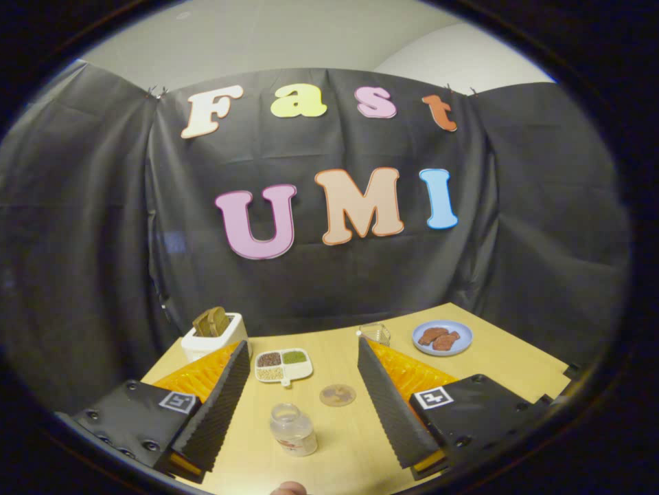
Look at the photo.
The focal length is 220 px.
Q1. Could you tell me how far apart the point at column 443, row 275 and the point at column 439, row 218 really are? (Unit: centimeters) Answer in JSON.
A1. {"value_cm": 30.6}

Q2. So how far away from us is the round coaster at column 338, row 394 in this picture? (Unit: centimeters) Answer in JSON.
A2. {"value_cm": 41.8}

Q3. How far back from the lens is the point at column 412, row 287? (Unit: centimeters) Answer in JSON.
A3. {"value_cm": 96.7}

